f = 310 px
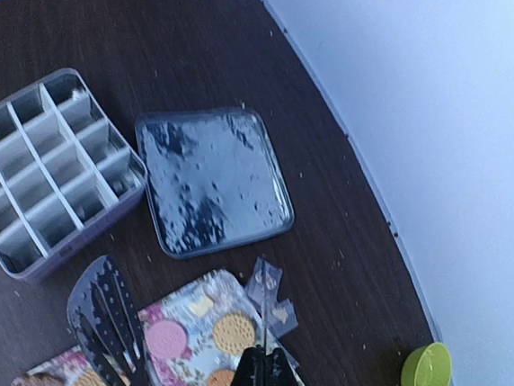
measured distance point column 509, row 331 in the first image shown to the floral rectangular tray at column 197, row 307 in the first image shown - 20.2 inches
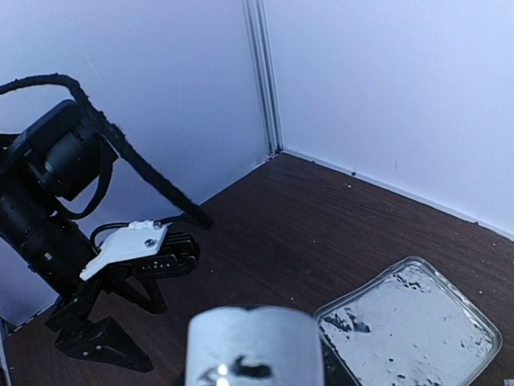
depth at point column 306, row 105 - 24.5 inches
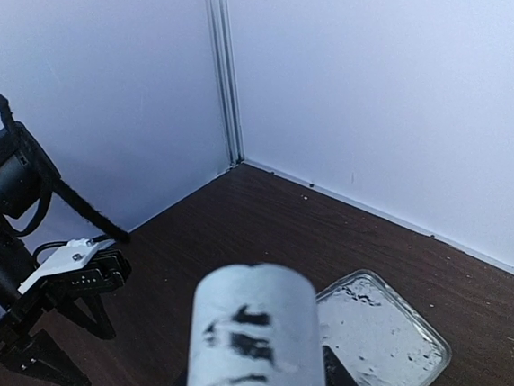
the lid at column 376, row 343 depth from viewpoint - 12.8 inches
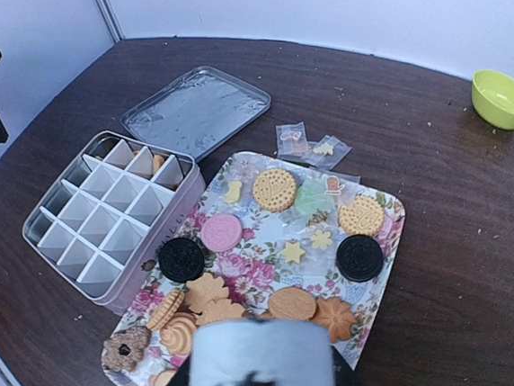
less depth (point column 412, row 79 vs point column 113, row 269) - point column 113, row 269
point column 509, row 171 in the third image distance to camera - 13.5 inches
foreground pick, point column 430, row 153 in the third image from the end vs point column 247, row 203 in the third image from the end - point column 430, row 153 in the third image from the end
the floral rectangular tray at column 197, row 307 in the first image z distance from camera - 12.5 inches
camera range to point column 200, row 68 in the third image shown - 24.0 inches
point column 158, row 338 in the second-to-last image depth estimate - 14.1 inches
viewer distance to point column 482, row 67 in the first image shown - 12.6 inches
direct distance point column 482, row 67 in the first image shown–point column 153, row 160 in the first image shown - 18.2 inches
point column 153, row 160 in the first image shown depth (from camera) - 14.4 inches
